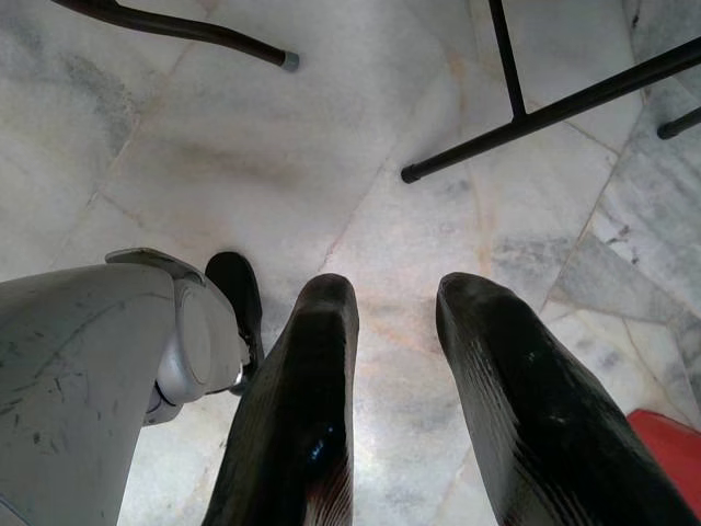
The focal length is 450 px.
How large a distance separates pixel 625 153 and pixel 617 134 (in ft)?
0.114

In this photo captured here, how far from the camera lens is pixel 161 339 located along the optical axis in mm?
211

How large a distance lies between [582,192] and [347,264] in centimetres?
39.0

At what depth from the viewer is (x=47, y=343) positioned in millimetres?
123

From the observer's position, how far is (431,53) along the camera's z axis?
26.19 inches

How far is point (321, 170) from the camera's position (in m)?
0.642

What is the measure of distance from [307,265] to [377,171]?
0.566 ft

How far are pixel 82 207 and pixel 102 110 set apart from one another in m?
0.139

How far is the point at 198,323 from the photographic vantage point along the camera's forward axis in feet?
0.910

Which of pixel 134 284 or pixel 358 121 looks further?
pixel 358 121

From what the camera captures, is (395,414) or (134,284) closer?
(134,284)

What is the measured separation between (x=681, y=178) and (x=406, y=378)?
0.558m

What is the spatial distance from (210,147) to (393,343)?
0.386m

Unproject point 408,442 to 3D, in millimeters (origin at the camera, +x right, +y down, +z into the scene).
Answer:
(85, 261, 647)

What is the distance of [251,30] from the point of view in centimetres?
63.8

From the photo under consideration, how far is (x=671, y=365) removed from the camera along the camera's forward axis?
27.85 inches

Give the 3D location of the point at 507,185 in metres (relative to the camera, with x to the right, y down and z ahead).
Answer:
(0.242, -0.119, 0.675)

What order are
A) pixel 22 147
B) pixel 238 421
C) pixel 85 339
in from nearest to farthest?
pixel 238 421 < pixel 85 339 < pixel 22 147

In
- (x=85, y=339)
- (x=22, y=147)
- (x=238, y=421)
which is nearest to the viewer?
(x=238, y=421)

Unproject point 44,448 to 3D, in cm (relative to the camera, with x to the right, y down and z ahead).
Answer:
(-7.6, 4.6, 11.0)

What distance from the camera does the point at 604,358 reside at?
693mm

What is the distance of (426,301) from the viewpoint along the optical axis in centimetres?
65.4
